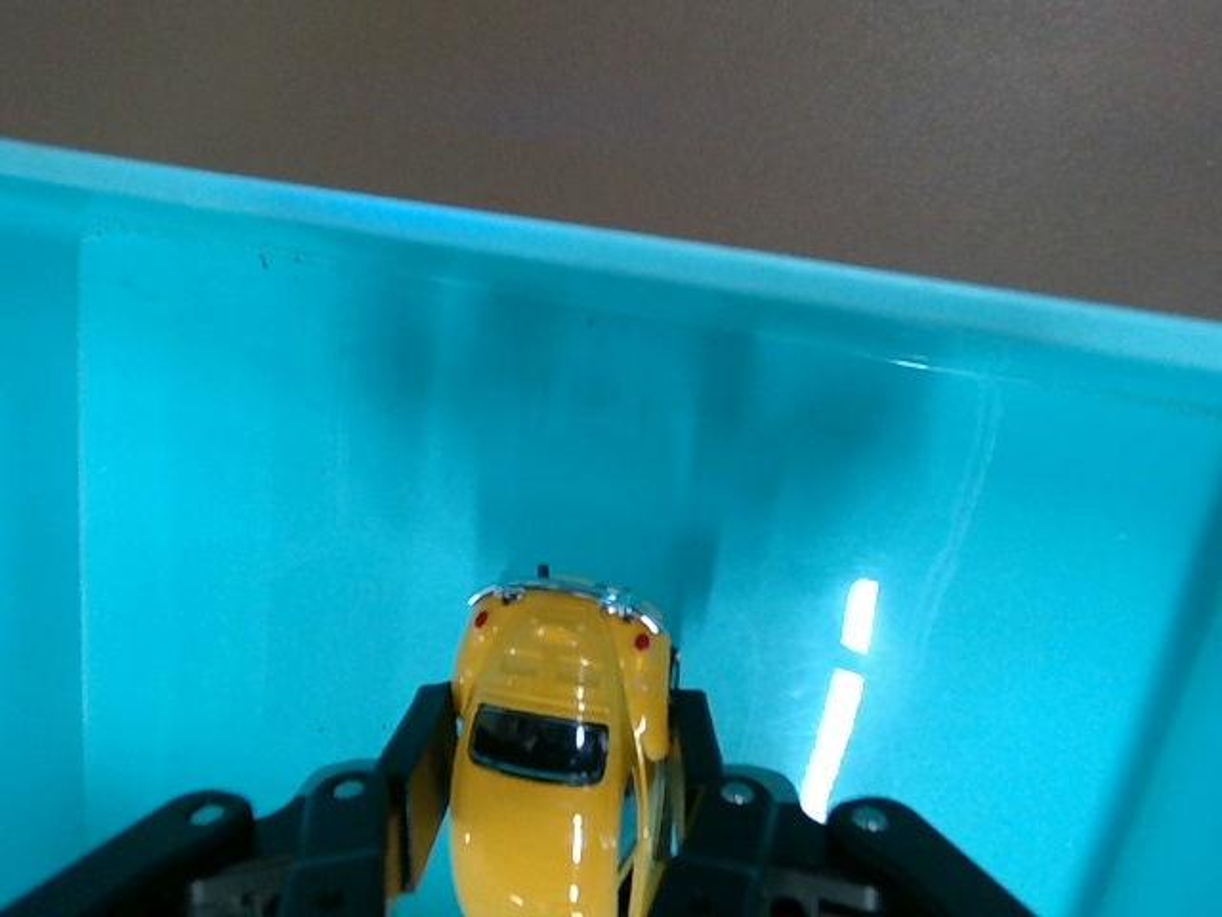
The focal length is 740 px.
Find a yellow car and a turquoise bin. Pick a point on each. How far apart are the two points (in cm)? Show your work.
Yellow car: pixel (562, 682), depth ≈ 13.5 cm
Turquoise bin: pixel (913, 511), depth ≈ 17.3 cm
Difference across the image ≈ 8.5 cm
Depth difference = 17.3 - 13.5 = 3.8 cm
Distance = sqrt(difference across the image^2 + depth difference^2) = sqrt(8.5^2 + 3.8^2) = 9.3 cm
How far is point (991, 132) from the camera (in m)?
0.15
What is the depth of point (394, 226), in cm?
9.2
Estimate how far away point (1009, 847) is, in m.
0.18
